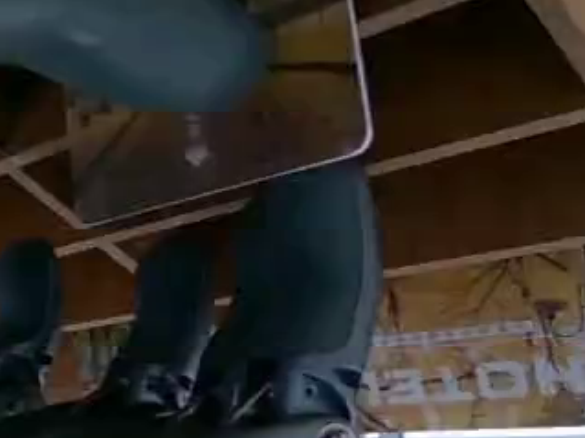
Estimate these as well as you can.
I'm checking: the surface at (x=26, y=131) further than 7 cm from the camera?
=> yes
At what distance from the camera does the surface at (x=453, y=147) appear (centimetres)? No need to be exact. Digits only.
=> 14
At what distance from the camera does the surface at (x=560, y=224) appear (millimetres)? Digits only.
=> 150
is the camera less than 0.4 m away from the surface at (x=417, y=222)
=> yes
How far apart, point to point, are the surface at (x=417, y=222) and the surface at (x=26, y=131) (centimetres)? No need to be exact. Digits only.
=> 8
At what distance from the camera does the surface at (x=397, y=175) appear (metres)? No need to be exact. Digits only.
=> 0.17
